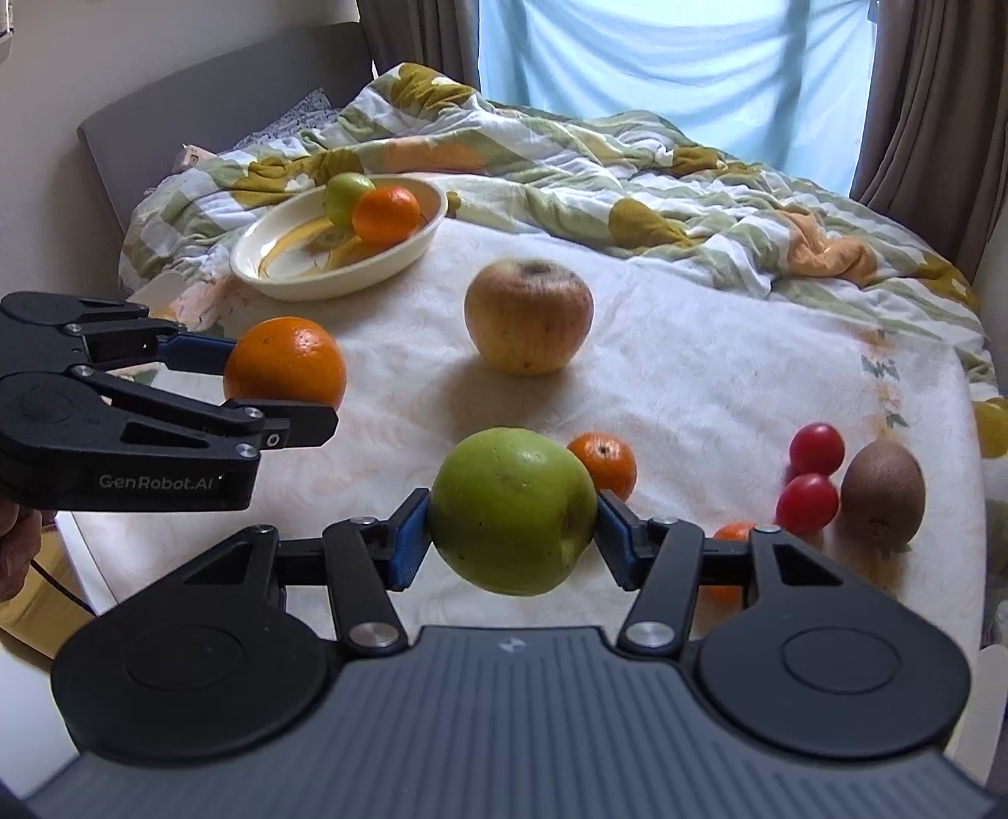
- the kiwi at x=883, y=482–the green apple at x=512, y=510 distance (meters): 0.18
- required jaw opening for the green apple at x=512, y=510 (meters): 0.04
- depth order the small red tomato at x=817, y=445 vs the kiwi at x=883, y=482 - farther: small red tomato
